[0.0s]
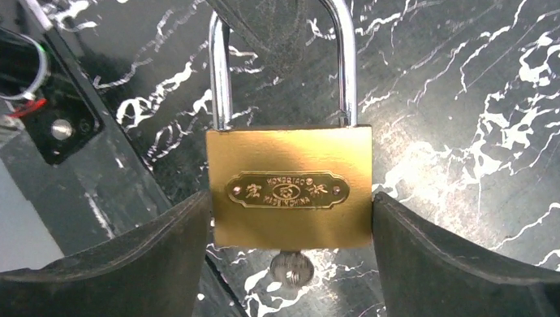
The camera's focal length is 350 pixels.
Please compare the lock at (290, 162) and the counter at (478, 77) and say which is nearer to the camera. the lock
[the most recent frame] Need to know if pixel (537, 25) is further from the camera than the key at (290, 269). yes
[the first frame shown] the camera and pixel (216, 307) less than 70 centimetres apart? yes
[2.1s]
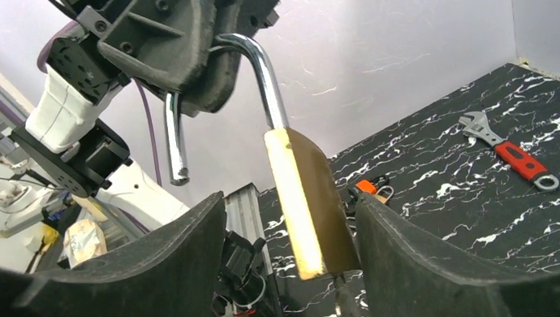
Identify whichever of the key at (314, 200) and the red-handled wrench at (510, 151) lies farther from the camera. the red-handled wrench
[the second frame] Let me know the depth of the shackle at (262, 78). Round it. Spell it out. fourteen centimetres
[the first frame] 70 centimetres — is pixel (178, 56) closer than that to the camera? yes
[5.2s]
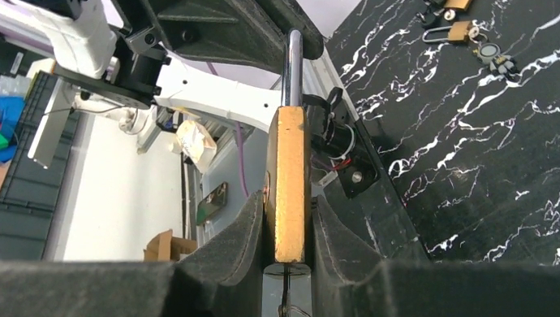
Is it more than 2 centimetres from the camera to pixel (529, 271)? yes
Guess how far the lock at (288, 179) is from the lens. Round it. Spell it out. eleven centimetres
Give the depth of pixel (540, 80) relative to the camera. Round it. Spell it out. forty centimetres
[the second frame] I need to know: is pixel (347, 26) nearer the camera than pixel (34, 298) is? no
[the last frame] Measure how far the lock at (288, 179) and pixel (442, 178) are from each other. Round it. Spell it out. forty-two centimetres
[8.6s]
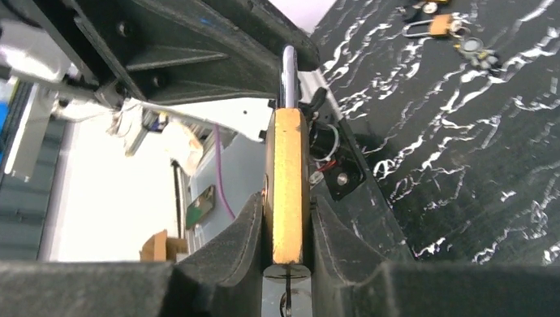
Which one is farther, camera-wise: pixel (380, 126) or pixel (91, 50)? pixel (380, 126)
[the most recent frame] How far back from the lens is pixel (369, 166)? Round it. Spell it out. fifty-four centimetres
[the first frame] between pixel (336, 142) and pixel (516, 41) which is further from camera pixel (516, 41)
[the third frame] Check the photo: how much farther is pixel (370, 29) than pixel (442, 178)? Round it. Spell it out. twenty centimetres
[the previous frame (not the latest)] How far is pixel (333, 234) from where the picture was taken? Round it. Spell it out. ten centimetres
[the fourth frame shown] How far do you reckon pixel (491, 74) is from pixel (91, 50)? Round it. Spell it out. forty-three centimetres
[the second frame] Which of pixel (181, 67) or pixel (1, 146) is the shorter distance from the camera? pixel (181, 67)
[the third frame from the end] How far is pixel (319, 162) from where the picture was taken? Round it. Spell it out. thirteen centimetres
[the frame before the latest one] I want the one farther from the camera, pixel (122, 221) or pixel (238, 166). pixel (122, 221)
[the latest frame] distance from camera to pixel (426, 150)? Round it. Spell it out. forty-six centimetres
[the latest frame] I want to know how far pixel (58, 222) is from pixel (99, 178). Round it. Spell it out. forty-six centimetres
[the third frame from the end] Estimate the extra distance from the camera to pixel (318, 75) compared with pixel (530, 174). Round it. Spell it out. twenty-three centimetres
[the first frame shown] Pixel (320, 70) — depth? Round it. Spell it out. thirty-one centimetres
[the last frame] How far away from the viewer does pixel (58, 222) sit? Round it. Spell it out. two hundred eighteen centimetres
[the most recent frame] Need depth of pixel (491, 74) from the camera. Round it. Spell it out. forty-two centimetres
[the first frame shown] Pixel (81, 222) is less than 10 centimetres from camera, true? no
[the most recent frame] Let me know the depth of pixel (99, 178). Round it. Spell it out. two hundred fifty-six centimetres
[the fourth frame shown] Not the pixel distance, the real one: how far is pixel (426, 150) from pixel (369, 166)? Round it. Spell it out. ten centimetres
